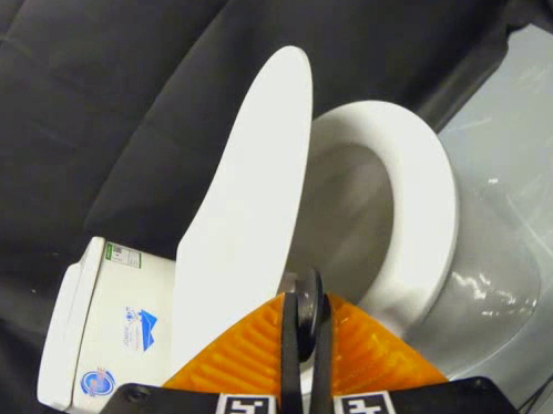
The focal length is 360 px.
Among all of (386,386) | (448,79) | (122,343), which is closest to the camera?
(386,386)

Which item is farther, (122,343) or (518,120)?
(518,120)

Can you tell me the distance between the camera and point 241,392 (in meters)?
0.086

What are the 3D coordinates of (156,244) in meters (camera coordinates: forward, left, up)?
(0.910, 0.310, -0.118)

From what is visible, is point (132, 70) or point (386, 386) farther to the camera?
point (132, 70)

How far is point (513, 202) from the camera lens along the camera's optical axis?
0.610 metres

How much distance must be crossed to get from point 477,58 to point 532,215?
0.473m

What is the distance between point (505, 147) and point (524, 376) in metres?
0.542

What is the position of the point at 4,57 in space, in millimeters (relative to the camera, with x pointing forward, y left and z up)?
(537, 582, 320)

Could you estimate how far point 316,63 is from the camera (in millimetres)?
683

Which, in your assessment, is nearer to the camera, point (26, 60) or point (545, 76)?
point (26, 60)

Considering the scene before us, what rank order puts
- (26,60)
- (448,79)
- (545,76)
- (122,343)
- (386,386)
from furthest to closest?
(448,79) → (545,76) → (26,60) → (122,343) → (386,386)

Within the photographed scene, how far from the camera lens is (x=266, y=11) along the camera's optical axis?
1.953ft

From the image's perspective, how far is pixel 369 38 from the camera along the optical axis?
2.176ft

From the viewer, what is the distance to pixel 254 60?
65.8cm

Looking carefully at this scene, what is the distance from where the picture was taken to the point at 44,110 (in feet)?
2.078

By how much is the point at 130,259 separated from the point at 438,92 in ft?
2.602

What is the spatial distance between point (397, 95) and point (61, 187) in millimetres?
827

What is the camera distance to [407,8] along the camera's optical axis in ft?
2.060

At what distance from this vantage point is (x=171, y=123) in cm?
71.1

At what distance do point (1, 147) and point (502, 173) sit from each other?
1114mm

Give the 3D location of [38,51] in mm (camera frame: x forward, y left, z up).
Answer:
(552, 494, 329)
